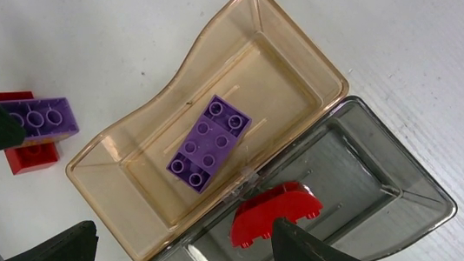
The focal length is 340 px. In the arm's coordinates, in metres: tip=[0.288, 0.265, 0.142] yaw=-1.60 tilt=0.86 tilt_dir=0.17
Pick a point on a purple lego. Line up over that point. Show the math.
Purple lego: at (222, 125)
Going straight down, the gripper lands at: (212, 210)
Offset right in the picture ≈ 0.001 m
Offset up in the picture ≈ 0.055 m
Picture right, in the arm's axes = (cos(yaw), sin(yaw)) = (cos(-1.60), sin(-1.60)) = (-0.029, -1.000)
Picture up, in the arm's axes = (-sin(yaw), cos(yaw)) = (1.000, -0.029)
Move = offset right × picture right + offset up × picture up = 0.001 × (-0.029, -1.000) + 0.055 × (1.000, -0.029) = (0.055, -0.003) m
Target = tip + move = (0.288, 0.265) + (0.055, -0.003) = (0.343, 0.262) m
Distance to move = √(0.055² + (-0.003)²) = 0.055 m
Lined up to begin with (within 0.02 m)? 0.055 ≥ 0.02, so no
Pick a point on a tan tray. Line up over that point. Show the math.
Tan tray: at (252, 58)
Going straight down, the gripper lands at: (212, 210)
Offset right in the picture ≈ 0.022 m
Offset up in the picture ≈ 0.105 m
Picture right, in the arm's axes = (cos(yaw), sin(yaw)) = (cos(-1.60), sin(-1.60)) = (-0.029, -1.000)
Picture up, in the arm's axes = (-sin(yaw), cos(yaw)) = (1.000, -0.029)
Move = offset right × picture right + offset up × picture up = 0.022 × (-0.029, -1.000) + 0.105 × (1.000, -0.029) = (0.104, -0.025) m
Target = tip + move = (0.288, 0.265) + (0.104, -0.025) = (0.392, 0.240) m
Distance to move = √(0.104² + (-0.025)²) = 0.107 m
Lined up to begin with (within 0.02 m)? 0.107 ≥ 0.02, so no
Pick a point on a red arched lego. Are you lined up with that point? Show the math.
Red arched lego: at (289, 201)
Going straight down, the gripper lands at: (212, 210)
Offset right in the picture ≈ 0.046 m
Offset up in the picture ≈ 0.004 m
Picture right, in the arm's axes = (cos(yaw), sin(yaw)) = (cos(-1.60), sin(-1.60)) = (-0.029, -1.000)
Picture up, in the arm's axes = (-sin(yaw), cos(yaw)) = (1.000, -0.029)
Move = offset right × picture right + offset up × picture up = 0.046 × (-0.029, -1.000) + 0.004 × (1.000, -0.029) = (0.003, -0.046) m
Target = tip + move = (0.288, 0.265) + (0.003, -0.046) = (0.291, 0.219) m
Distance to move = √(0.003² + (-0.046)²) = 0.046 m
Lined up (within 0.02 m)? 0.046 ≥ 0.02, so no
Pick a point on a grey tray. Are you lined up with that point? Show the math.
Grey tray: at (381, 201)
Going straight down, the gripper lands at: (212, 210)
Offset right in the picture ≈ 0.108 m
Offset up in the picture ≈ 0.002 m
Picture right, in the arm's axes = (cos(yaw), sin(yaw)) = (cos(-1.60), sin(-1.60)) = (-0.029, -1.000)
Picture up, in the arm's axes = (-sin(yaw), cos(yaw)) = (1.000, -0.029)
Move = offset right × picture right + offset up × picture up = 0.108 × (-0.029, -1.000) + 0.002 × (1.000, -0.029) = (-0.001, -0.108) m
Target = tip + move = (0.288, 0.265) + (-0.001, -0.108) = (0.287, 0.157) m
Distance to move = √((-0.001)² + (-0.108)²) = 0.108 m
Lined up (within 0.02 m)? 0.108 ≥ 0.02, so no
